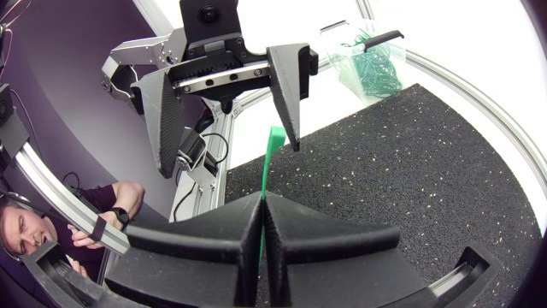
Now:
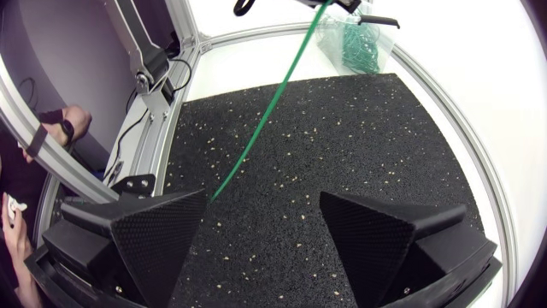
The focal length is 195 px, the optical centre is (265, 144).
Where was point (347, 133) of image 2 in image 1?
[383, 167]
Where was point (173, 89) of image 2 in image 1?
[215, 161]
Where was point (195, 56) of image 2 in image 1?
[228, 123]
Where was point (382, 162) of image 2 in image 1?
[422, 187]
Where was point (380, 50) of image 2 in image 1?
[396, 64]
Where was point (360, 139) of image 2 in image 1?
[397, 169]
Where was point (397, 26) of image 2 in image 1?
[402, 36]
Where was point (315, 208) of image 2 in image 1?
hidden
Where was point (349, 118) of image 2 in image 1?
[383, 151]
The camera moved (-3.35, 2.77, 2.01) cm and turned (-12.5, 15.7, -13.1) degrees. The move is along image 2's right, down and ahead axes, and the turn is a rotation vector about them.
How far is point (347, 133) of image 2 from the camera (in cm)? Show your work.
Same point in image 1: (383, 167)
Lens distortion: too large to triangulate
Depth ≈ 33.6 cm
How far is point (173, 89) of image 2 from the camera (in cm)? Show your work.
Same point in image 1: (215, 161)
Lens distortion: too large to triangulate
Depth ≈ 43.9 cm
